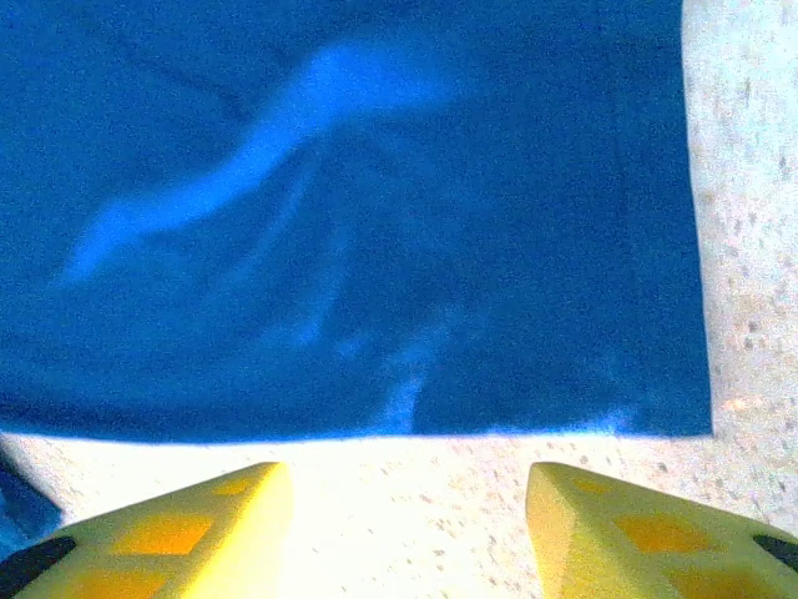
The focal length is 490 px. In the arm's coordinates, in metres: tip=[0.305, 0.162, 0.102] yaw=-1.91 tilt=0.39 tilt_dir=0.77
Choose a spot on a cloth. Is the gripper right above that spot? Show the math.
Cloth: pixel (294, 219)
Spot straight below the gripper: (493, 334)
Error right in the picture ≈ -0.076 m
Error up in the picture ≈ 0.039 m
Picture right, in the arm's axes = (cos(yaw), sin(yaw)) = (cos(-1.91), sin(-1.91)) = (-0.333, -0.943)
Picture up, in the arm's axes = (-sin(yaw), cos(yaw)) = (0.943, -0.333)
Move = error right × picture right + error up × picture up = -0.076 × (-0.333, -0.943) + 0.039 × (0.943, -0.333) = (0.062, 0.059) m
Target = tip + move = (0.305, 0.162) + (0.062, 0.059) = (0.367, 0.221) m
Distance to move = √(0.062² + 0.059²) = 0.086 m
Lined up (within 0.02 m)? 0.086 ≥ 0.02, so no
